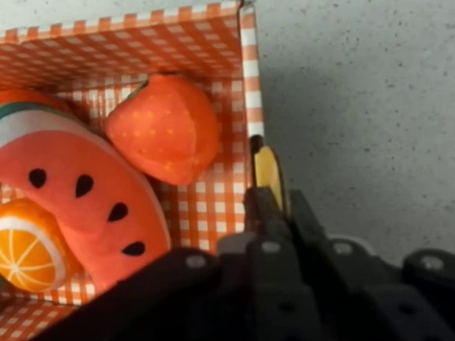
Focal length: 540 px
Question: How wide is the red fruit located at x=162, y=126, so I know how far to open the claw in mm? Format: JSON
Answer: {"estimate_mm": 48}

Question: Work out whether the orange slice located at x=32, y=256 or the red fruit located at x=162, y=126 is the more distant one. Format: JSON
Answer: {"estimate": "orange slice"}

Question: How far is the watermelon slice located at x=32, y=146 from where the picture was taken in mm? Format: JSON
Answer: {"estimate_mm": 229}

